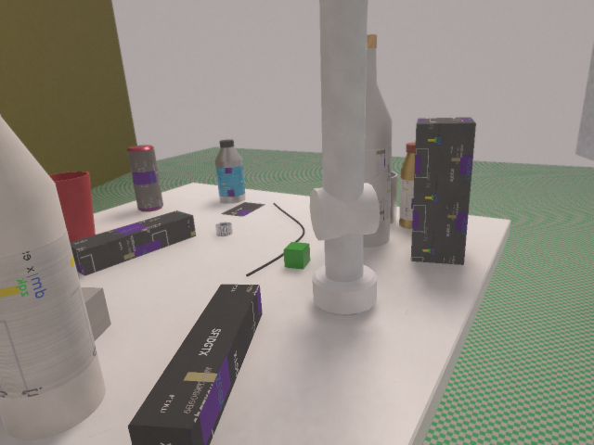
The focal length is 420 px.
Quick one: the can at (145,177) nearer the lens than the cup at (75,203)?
No
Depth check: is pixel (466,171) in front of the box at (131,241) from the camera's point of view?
Yes
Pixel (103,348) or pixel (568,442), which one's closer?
In the depth comparison of pixel (568,442) and pixel (103,348), the closer one is pixel (103,348).
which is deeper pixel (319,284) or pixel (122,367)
Of pixel (319,284) and pixel (122,367), the more remote from the camera is pixel (319,284).
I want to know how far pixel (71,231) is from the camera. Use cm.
Relative to the camera, pixel (71,231) sits at a depth of 72.3 cm.
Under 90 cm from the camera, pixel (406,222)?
Yes
